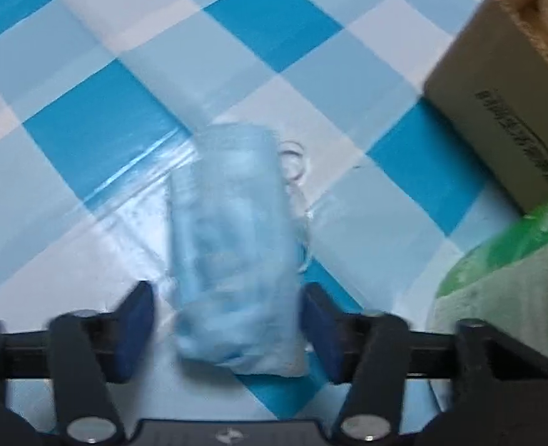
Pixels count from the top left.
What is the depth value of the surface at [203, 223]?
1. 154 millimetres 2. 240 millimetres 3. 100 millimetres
1. 154 millimetres
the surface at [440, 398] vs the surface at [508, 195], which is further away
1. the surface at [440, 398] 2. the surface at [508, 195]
2. the surface at [508, 195]
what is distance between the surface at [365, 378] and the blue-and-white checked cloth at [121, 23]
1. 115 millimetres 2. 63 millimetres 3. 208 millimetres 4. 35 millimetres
3. 208 millimetres
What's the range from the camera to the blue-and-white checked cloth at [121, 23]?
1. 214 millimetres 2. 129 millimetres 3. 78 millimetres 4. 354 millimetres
1. 214 millimetres
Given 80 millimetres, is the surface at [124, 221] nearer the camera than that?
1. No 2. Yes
1. No
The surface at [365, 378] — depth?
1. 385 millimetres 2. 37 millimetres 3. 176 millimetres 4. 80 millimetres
4. 80 millimetres
